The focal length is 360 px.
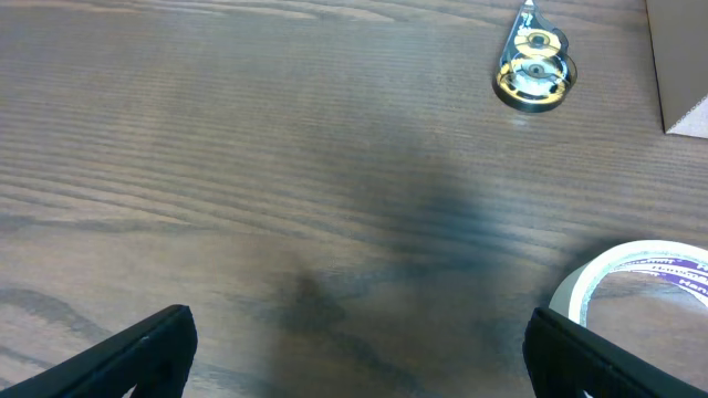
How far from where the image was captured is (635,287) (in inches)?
6.73

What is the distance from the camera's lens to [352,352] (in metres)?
0.168

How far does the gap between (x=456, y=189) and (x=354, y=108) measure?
8.5 centimetres

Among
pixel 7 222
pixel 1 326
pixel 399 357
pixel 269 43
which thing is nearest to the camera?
pixel 399 357

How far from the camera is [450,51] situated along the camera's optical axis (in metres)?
0.252

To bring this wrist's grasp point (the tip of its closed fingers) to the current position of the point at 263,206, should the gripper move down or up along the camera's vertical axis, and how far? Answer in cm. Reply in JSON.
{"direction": "up", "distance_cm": 3.0}

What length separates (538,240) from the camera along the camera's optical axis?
18.5 centimetres

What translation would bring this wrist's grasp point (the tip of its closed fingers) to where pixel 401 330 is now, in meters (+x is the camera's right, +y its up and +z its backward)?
(0.022, -0.028, -0.075)

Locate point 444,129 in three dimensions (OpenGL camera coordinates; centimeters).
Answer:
(5.4, 4.3, -22.1)

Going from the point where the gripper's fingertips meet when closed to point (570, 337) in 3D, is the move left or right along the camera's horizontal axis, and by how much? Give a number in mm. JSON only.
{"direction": "right", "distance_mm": 47}

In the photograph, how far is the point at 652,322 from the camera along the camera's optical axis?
164 millimetres

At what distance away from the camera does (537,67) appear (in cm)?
22.2

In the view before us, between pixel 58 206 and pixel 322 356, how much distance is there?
18.6cm

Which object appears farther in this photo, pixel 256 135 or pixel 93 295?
pixel 256 135

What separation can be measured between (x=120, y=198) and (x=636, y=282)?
285mm

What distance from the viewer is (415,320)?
17.2cm

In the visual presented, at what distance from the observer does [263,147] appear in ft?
0.738

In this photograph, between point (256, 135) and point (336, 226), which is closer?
point (336, 226)

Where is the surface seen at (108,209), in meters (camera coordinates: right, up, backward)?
(-0.148, -0.006, -0.213)

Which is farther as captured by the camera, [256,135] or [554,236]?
[256,135]

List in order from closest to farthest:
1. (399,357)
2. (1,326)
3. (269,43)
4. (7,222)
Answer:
(399,357) < (1,326) < (7,222) < (269,43)

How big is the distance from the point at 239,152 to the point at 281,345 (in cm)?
11.9

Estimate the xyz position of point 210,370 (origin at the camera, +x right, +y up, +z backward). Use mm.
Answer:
(-69, -81, -168)

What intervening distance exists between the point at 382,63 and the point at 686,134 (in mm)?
188

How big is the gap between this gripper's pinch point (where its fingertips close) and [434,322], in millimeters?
88

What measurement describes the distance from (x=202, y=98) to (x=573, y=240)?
0.245m

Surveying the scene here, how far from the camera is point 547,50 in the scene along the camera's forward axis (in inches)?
8.96
